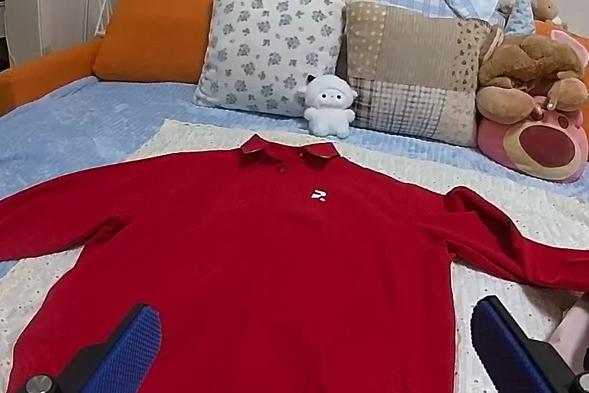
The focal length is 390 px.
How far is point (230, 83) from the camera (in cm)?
103.3
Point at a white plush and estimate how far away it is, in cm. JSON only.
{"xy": [329, 98], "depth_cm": 98.2}
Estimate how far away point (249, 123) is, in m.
1.03
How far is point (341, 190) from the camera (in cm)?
71.0
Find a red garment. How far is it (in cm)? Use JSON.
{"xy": [294, 273], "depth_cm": 50.3}
